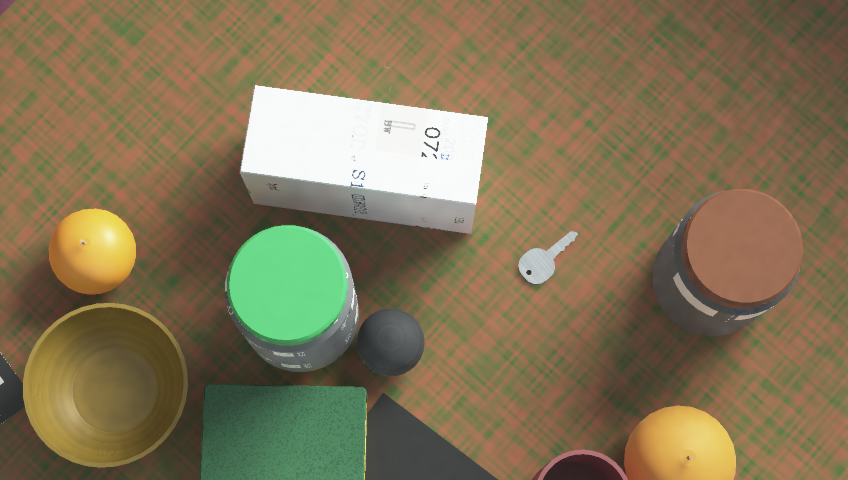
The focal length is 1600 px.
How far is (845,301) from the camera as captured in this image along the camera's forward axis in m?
1.17

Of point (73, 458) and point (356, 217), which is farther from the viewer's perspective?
point (356, 217)

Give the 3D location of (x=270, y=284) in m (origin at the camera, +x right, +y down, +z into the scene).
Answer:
(-0.099, 0.029, 1.036)

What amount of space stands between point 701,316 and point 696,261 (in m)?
0.06

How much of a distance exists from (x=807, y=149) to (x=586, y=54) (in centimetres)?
17.9

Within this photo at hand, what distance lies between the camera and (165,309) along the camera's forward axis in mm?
1170

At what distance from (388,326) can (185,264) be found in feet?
0.55

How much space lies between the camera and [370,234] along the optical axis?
46.53 inches

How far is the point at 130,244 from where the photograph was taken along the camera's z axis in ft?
3.74

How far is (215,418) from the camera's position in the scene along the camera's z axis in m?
1.13

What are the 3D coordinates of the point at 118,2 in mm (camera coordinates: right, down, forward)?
(-232, -180, 1217)

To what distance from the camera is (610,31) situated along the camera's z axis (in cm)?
121.4

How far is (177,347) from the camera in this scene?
112.3 cm

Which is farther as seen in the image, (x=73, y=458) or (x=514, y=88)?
(x=514, y=88)

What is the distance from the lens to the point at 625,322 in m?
1.17

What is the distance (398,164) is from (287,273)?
11.5 cm
